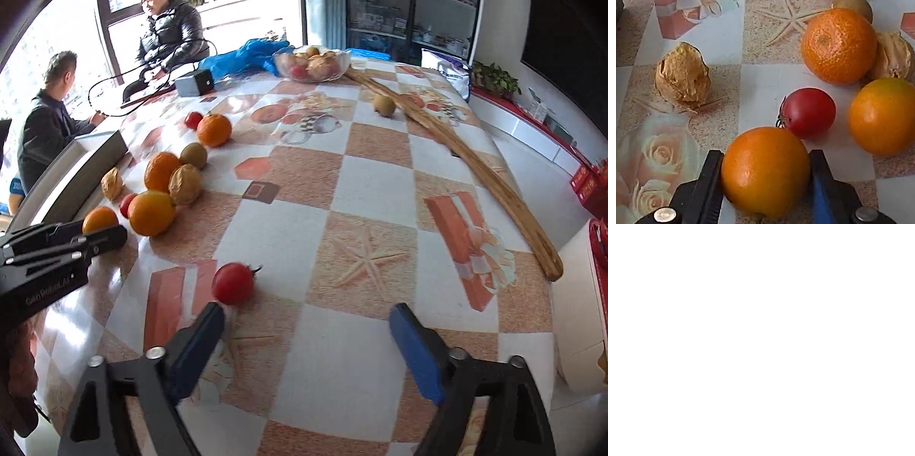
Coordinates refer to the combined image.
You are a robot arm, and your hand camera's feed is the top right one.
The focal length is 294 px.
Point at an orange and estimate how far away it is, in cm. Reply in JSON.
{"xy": [764, 170], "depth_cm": 9.6}
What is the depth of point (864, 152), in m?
0.129
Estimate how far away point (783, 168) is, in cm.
9.8
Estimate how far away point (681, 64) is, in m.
0.129
